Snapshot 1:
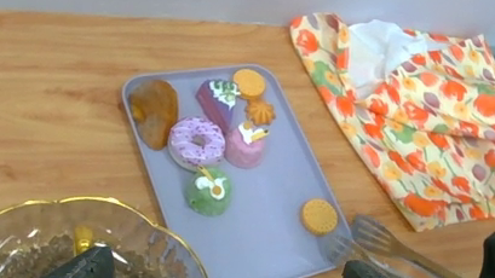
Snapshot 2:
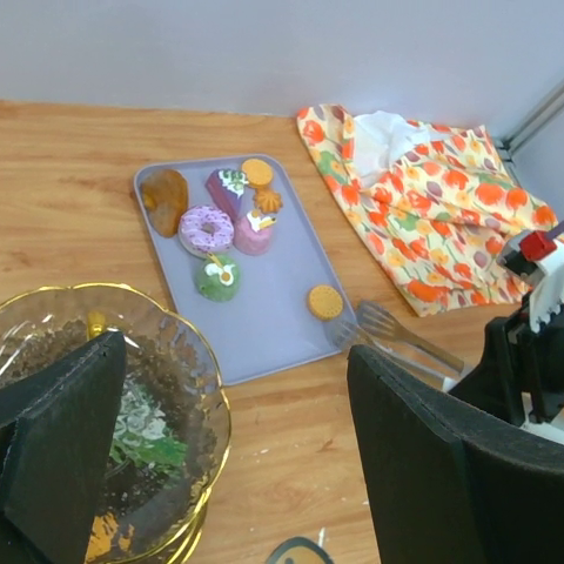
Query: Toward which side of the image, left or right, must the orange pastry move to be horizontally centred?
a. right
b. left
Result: a
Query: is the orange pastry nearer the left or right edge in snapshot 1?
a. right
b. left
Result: b
